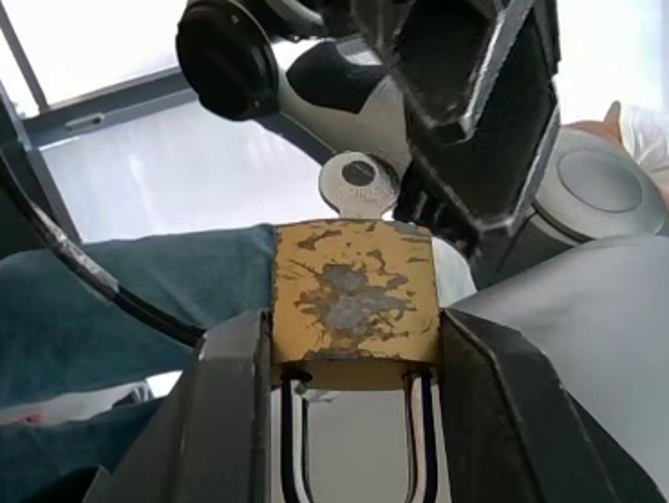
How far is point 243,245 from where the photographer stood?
0.82 meters

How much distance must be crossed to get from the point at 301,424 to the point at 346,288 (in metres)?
0.02

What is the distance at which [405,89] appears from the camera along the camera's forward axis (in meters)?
0.11

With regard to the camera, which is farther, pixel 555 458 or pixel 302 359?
pixel 302 359

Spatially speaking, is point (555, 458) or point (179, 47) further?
point (179, 47)

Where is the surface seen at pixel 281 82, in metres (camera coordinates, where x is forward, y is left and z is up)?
(0.364, 0.027, 0.085)

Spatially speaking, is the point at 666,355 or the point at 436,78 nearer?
the point at 436,78

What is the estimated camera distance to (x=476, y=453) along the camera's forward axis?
0.254 ft

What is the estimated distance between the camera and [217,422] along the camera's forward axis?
69 millimetres

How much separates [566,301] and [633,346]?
0.091 ft

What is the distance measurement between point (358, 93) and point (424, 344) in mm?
276

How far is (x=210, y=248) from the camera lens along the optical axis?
0.81 m

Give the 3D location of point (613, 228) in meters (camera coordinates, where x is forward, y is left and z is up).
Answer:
(0.294, -0.111, 0.009)

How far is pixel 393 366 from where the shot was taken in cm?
9.6

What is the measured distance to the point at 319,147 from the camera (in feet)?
1.22

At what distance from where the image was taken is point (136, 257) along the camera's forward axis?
794mm

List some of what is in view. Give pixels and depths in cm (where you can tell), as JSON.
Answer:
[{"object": "brass padlock", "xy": [355, 308], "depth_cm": 9.9}, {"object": "key", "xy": [355, 189]}]

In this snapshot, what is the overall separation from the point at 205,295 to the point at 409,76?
708mm
